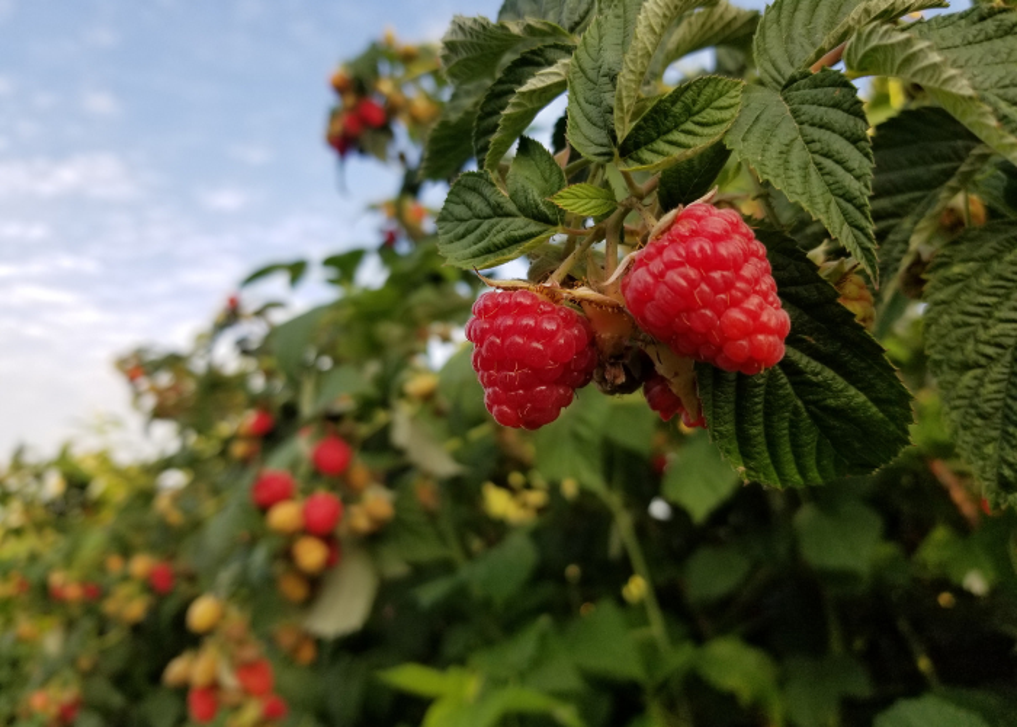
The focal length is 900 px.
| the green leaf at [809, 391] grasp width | 3 cm |
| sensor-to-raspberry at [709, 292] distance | 11 cm |
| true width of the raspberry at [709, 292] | 2 cm |
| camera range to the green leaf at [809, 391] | 12 cm |
